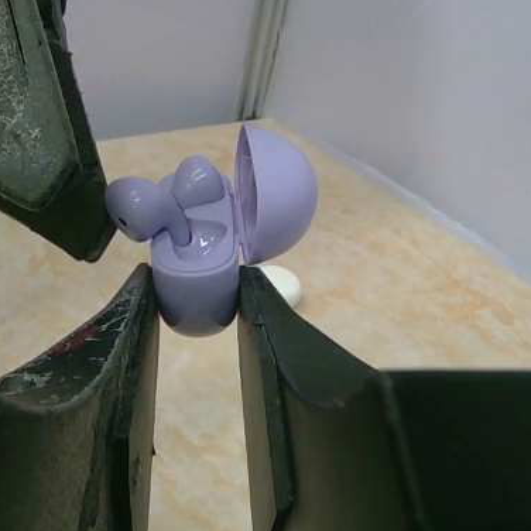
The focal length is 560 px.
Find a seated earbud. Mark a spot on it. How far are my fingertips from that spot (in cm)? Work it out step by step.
Where the fingertips would meet: at (206, 277), depth ≈ 14.9 cm
Seated earbud: at (197, 184), depth ≈ 13.6 cm
Ahead = object depth - fingertip depth = 13.6 - 14.9 = -1.3 cm
Right of the fingertips ≈ -0.2 cm
Down from the fingertips ≈ -2.5 cm
Distance = sqrt(ahead^2 + right^2 + down^2) = sqrt((-1.3)^2 + (-0.2)^2 + (-2.5)^2) = 2.8 cm
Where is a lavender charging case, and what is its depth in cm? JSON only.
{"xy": [263, 215], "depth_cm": 11.9}
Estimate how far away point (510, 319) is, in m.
0.533
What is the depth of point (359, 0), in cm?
73.1
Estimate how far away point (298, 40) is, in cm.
83.5
